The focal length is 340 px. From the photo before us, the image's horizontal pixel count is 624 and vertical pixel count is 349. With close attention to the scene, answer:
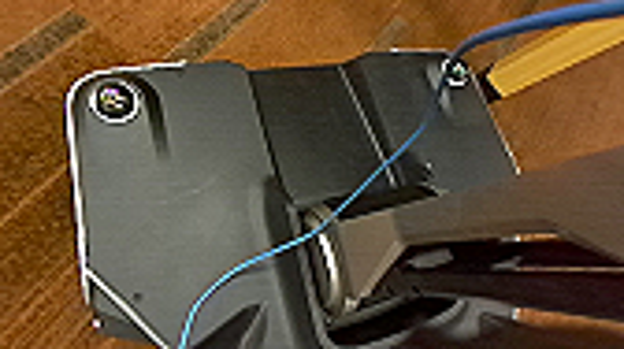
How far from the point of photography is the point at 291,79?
1.787 ft

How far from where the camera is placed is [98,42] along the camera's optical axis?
0.693 meters

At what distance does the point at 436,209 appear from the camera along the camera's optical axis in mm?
232

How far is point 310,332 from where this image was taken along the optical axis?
0.364 m

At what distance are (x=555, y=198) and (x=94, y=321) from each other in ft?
1.443

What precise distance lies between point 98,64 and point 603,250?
2.674ft

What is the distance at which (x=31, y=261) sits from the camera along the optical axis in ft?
1.925

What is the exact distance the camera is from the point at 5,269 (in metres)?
0.569

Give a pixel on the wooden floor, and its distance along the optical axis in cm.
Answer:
(57, 57), 66.1 cm

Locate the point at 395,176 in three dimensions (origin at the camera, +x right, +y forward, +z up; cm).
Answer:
(12.6, 50.7, -0.3)

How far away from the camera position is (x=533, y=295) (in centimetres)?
18.4

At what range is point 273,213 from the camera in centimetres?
40.1

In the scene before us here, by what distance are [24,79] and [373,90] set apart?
2.122ft

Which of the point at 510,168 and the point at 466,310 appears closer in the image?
the point at 466,310

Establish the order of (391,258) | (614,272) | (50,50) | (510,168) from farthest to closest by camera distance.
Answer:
1. (50,50)
2. (510,168)
3. (391,258)
4. (614,272)

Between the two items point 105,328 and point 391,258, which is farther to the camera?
point 105,328

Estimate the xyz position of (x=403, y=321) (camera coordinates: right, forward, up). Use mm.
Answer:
(113, 417, -182)

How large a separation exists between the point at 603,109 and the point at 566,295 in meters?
1.417
